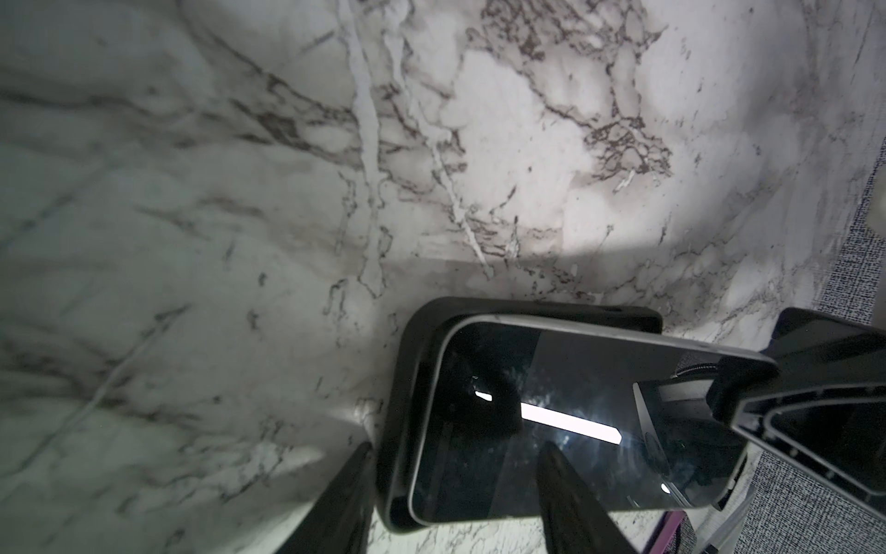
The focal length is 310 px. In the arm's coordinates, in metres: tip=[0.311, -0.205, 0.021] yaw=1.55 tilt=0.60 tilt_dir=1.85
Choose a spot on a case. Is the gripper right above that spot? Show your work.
Case: at (398, 407)
Going straight down, the gripper lands at: (452, 463)
Offset right in the picture ≈ -0.012 m
Offset up in the picture ≈ 0.018 m
Picture right, in the arm's axes = (cos(yaw), sin(yaw)) = (cos(1.55), sin(1.55)) = (0.021, 1.000)
Picture up, in the arm's axes = (-sin(yaw), cos(yaw)) = (-1.000, 0.021)
Move = offset right · picture right + offset up · picture up = -0.012 · (0.021, 1.000) + 0.018 · (-1.000, 0.021) = (-0.018, -0.012) m
Target = tip + move = (0.311, -0.205) + (-0.018, -0.012) = (0.293, -0.217) m
Distance to move = √((-0.018)² + (-0.012)²) = 0.022 m
Lined up (within 0.02 m)? 0.022 ≥ 0.02, so no
